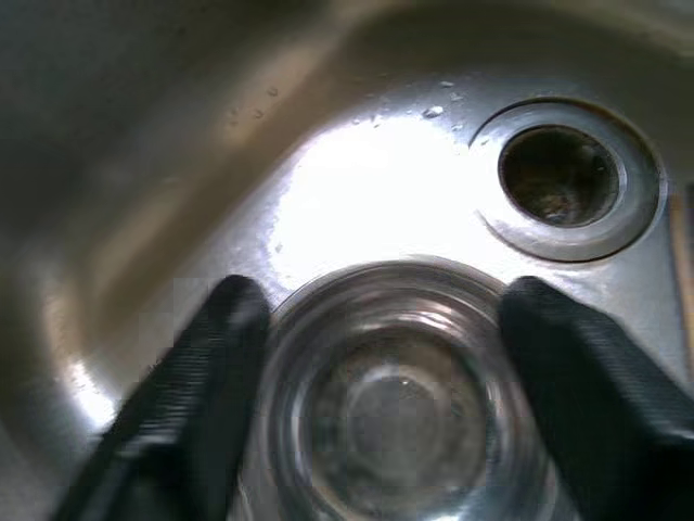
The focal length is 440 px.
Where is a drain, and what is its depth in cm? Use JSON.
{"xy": [560, 174], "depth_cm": 24.0}
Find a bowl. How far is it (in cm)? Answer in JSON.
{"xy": [395, 402], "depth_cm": 17.4}
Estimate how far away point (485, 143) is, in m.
0.241
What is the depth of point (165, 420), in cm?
5.7
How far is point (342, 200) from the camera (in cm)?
23.5
